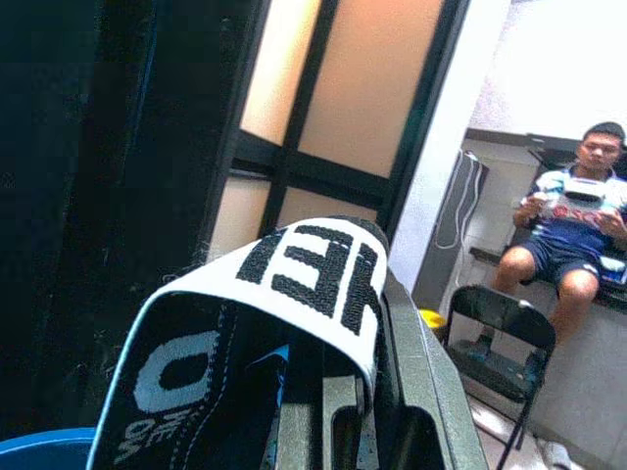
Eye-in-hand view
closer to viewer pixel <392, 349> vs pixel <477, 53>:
Pixel <392, 349>.
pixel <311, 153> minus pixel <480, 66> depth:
-0.19 m.
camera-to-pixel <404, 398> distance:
0.06 m.
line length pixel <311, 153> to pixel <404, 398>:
0.90 m.
